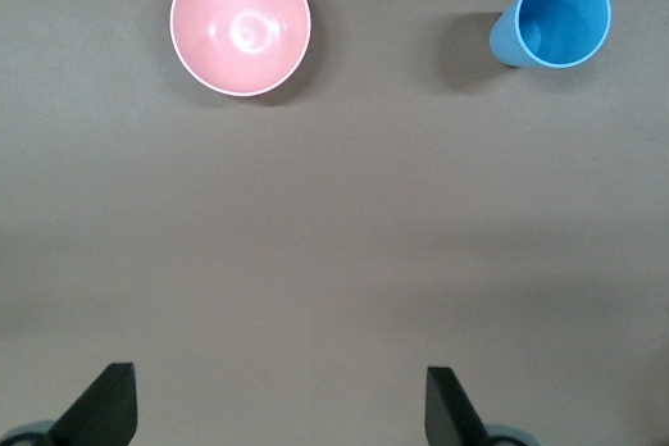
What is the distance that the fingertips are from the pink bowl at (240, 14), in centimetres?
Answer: 44
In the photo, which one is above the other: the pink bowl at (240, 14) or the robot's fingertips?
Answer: the pink bowl at (240, 14)
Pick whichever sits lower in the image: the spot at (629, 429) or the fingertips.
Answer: the spot at (629, 429)
